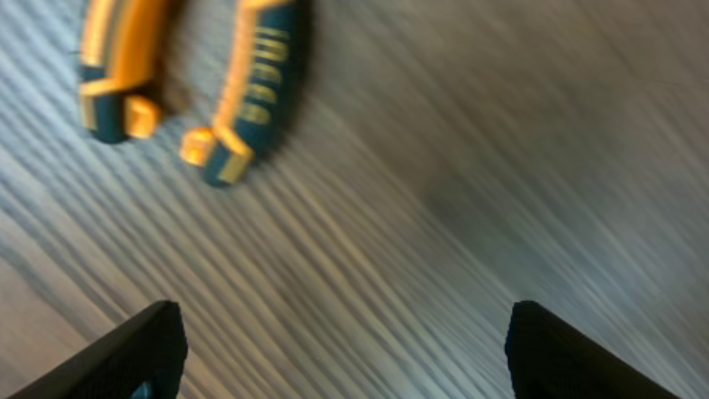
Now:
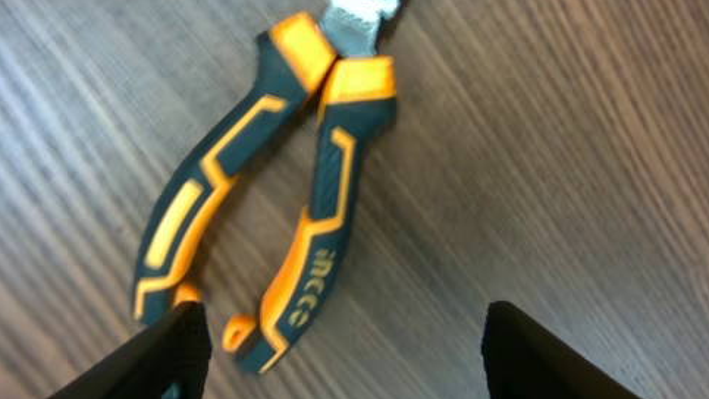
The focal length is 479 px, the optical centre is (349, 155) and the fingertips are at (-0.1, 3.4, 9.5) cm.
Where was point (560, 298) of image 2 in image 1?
[577, 88]
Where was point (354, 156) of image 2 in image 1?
out of view
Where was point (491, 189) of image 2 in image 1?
out of view
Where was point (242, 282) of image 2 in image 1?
[206, 100]
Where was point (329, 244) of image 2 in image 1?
[278, 22]
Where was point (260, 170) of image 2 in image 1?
out of view
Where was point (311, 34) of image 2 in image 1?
out of view
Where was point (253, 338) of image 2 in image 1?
[217, 149]
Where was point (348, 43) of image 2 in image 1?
out of view
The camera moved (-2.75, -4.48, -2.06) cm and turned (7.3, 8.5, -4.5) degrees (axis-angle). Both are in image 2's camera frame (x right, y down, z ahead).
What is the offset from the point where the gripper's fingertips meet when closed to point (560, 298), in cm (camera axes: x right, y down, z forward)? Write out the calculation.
In image 1: (577, 88)
Lens distortion: small
Without the rotation = (577, 88) rotated by (-7.3, -8.5, 4.5) degrees = (496, 166)
Disparity in y = 166 − 298 = -132 px
Pixels from centre = 166 − 155 = 11 px
Depth = (focal length × move down − pixels from centre × move ahead) ÷ disparity = (479 × (-4.48) − 11 × (-2.06)) ÷ (-132) = (-2145.92 − (-22.66)) ÷ (-132) = -2123.26 ÷ (-132) = 16.1 cm
Right of the camera = (x − centre x) × depth ÷ focal length = (560 − 349) × 16.1 ÷ 479 = 7.1 cm
Down from the camera = (y − centre y) × depth ÷ focal length = (298 − 155) × 16.1 ÷ 479 = 4.8 cm
From the fingertips = (right, down, depth) − fingertips = (7.1, 4.8, 16.1) − (-0.1, 3.4, 9.5) = (7.2, 1.4, 6.6) cm
If I closed now, would that point be between the fingertips? no
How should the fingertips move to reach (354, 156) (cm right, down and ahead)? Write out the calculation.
In image 1: out of view, so can't triangulate
Depth ≈ 13.1 cm
Right of the camera = (x − centre x) × depth ÷ focal length = (354 − 349) × 13.1 ÷ 479 = 0.1 cm
Down from the camera = (y − centre y) × depth ÷ focal length = (156 − 155) × 13.1 ÷ 479 = 0.0 cm
From the fingertips = (right, down, depth) − fingertips = (0.1, 0.0, 13.1) − (-0.1, 3.4, 9.5) = (0.2, -3.4, 3.6) cm
If I closed now, would that point be between the fingertips? no
